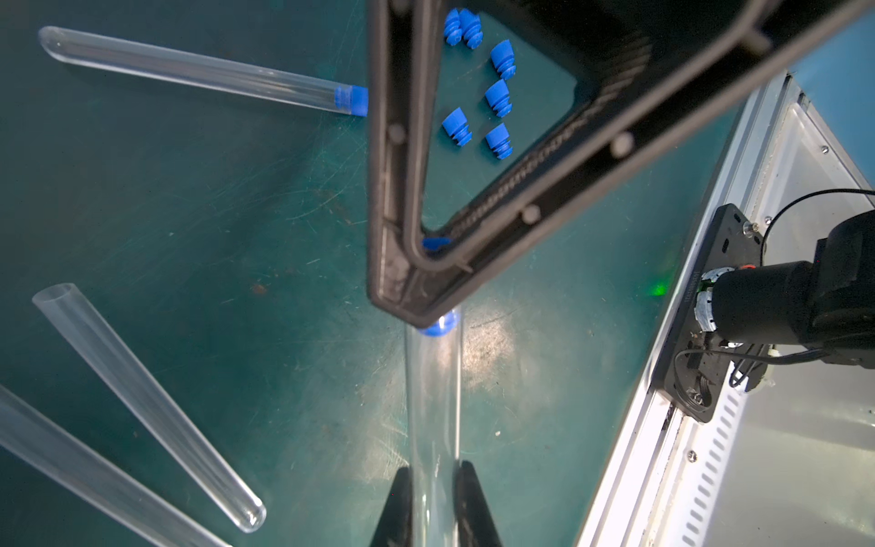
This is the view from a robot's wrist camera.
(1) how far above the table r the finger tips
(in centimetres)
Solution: 10.7 cm
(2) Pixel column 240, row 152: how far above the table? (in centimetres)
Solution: 0.0 cm
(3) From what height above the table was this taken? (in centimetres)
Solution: 20.0 cm
